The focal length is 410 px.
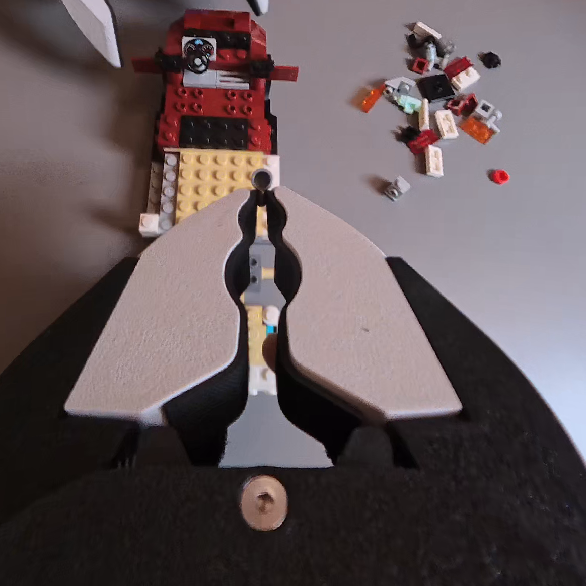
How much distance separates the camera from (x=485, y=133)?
0.740 feet

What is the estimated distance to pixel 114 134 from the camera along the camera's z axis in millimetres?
198

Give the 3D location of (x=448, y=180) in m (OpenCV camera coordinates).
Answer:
(0.085, -0.064, 0.222)

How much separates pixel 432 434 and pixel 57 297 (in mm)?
178

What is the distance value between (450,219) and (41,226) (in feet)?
0.690

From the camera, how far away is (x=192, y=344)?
76mm

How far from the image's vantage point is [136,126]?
0.658ft

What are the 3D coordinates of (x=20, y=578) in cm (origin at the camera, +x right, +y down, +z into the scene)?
(-3.0, 3.0, 4.8)

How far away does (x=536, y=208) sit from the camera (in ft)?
0.745

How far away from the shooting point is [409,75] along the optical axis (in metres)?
0.227

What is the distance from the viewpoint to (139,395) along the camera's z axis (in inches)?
2.69

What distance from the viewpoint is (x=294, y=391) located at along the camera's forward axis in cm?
7.6

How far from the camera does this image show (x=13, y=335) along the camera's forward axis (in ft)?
0.597

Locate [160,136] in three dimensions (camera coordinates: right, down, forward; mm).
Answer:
(-62, -74, 173)
